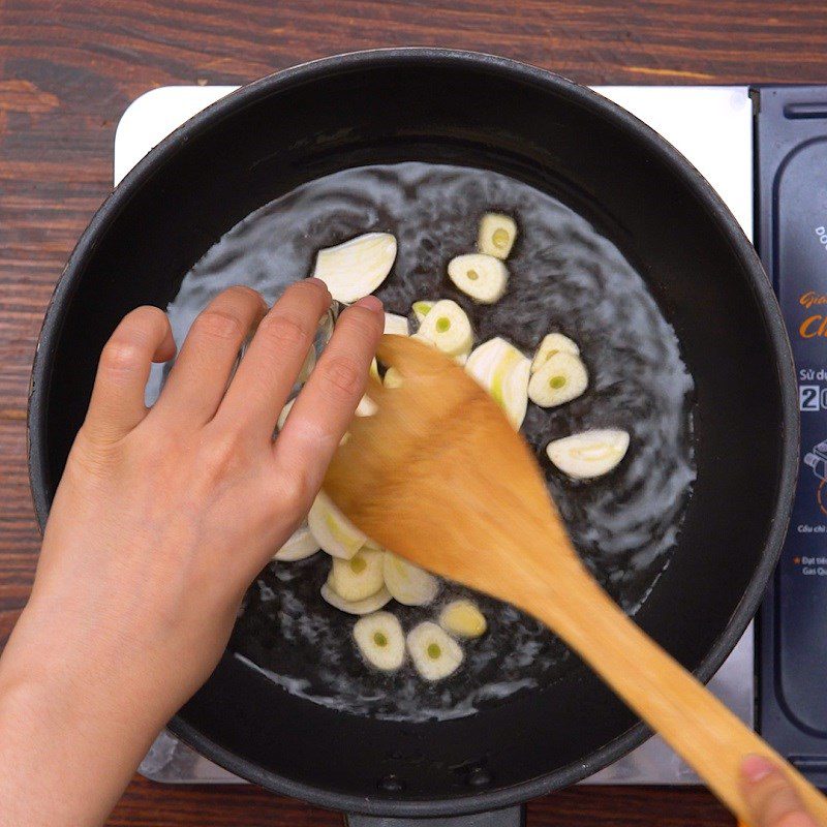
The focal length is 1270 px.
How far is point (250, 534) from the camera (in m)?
0.420
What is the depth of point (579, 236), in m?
0.541
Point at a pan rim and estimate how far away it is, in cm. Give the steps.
Position in the image: (621, 124)
Edge pixels: (244, 88), (647, 734)
Apparent size = sqrt((647 - 244)^2 + (734 - 88)^2) = 761 px
Real size ≈ 27.5 cm
Depth = focal length * real size / apparent size = 1270 * 27.5 / 761 = 45.9 cm
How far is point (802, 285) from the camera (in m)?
0.517
